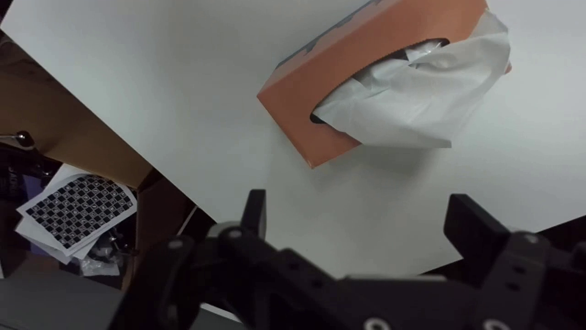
The tissue is how far from the camera?
30.3 centimeters.
Find the real distance, not the image one, between the checkered sheet seen at (80, 213) and the tissue seen at (412, 101).
116.3 centimeters.
the tissue how wide
15.8 centimeters.
